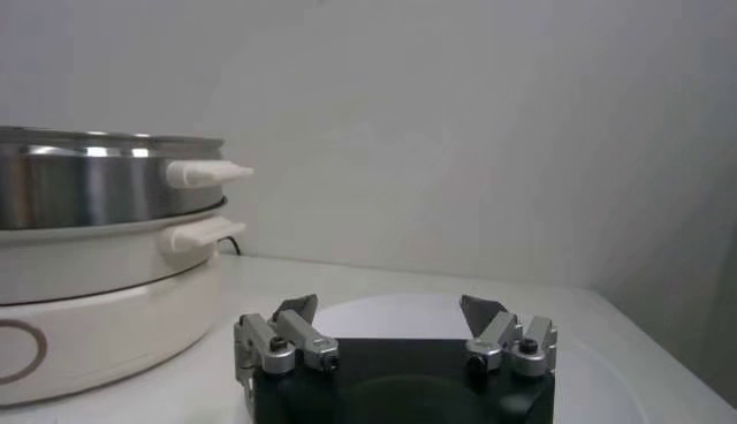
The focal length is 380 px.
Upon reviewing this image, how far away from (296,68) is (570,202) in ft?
1.70

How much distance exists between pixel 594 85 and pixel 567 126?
70 millimetres

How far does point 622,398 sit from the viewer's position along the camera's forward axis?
313 millimetres

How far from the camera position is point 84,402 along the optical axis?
1.035ft

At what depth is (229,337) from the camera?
432mm

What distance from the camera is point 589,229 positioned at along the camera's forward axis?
2.035 ft

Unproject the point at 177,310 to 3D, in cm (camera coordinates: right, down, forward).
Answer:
(-18.7, 9.3, 36.1)

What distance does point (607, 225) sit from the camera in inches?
24.17

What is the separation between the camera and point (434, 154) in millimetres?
638

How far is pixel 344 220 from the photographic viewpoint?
686mm

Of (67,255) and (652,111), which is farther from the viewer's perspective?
(652,111)

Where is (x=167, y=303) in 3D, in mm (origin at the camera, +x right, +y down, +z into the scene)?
(-191, 84, 349)

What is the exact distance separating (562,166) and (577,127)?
0.06m

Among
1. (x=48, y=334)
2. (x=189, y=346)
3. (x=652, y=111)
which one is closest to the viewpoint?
(x=48, y=334)

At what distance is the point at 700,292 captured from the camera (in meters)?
0.61

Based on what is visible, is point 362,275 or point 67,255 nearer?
point 67,255

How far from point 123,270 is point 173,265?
0.140 ft

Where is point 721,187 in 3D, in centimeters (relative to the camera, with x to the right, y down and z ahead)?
(53.9, -4.1, 57.8)

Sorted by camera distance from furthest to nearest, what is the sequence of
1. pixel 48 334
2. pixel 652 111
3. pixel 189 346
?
pixel 652 111 > pixel 189 346 > pixel 48 334

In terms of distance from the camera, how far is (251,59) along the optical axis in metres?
0.67

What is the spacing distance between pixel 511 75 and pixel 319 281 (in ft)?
1.48

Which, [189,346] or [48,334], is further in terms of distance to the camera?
[189,346]

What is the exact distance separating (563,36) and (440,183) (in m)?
0.29
